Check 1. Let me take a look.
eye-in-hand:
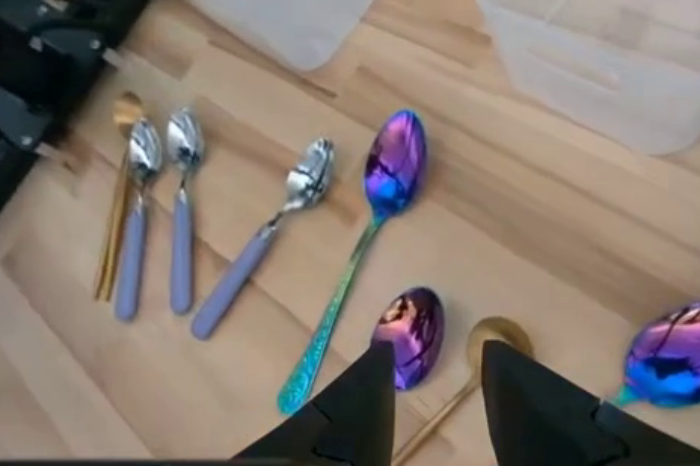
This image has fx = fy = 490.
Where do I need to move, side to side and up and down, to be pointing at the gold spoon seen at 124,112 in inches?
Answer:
9.5 inches to the left and 1.5 inches up.
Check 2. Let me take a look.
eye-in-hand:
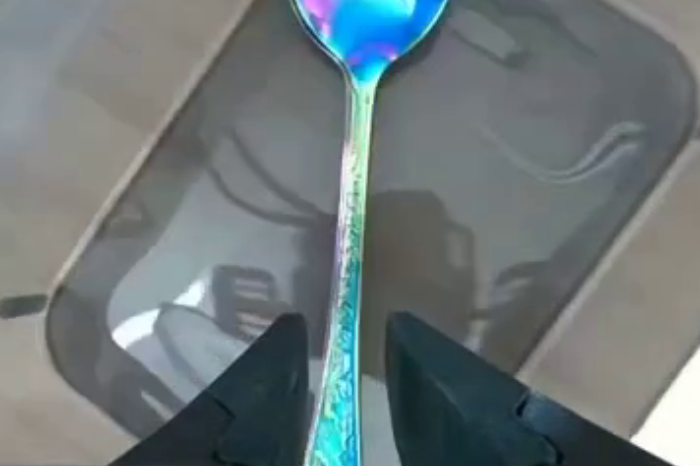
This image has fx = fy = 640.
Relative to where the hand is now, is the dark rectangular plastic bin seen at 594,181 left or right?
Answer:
Right.
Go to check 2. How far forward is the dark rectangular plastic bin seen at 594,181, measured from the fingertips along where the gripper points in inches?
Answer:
2.6 inches.
